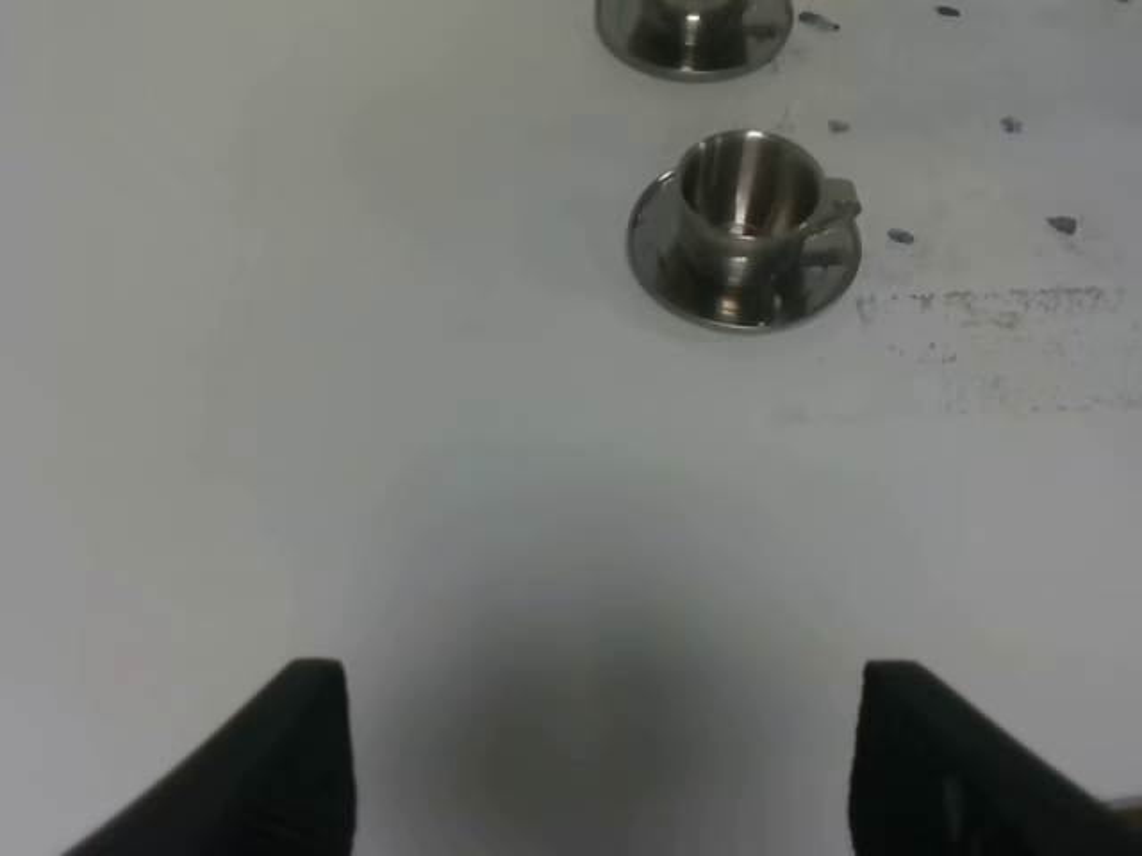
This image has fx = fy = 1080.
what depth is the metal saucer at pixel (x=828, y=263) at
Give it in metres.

0.441

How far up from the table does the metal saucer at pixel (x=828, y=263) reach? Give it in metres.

0.019

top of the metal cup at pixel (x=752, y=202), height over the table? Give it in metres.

0.046

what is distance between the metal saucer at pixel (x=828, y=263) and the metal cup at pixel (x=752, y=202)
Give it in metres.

0.040

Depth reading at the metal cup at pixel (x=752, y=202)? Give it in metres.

0.438

